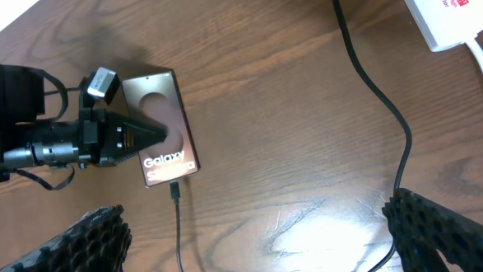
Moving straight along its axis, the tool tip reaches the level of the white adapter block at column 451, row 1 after 0.231 meters.
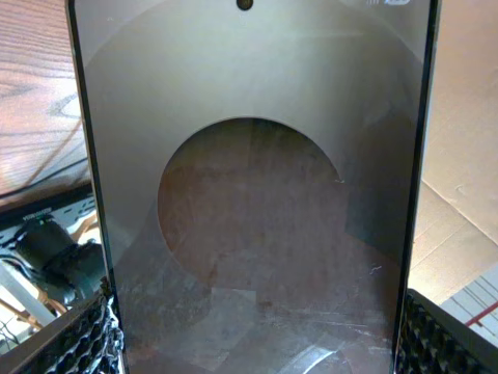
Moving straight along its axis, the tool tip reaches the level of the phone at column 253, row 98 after 0.008 meters.
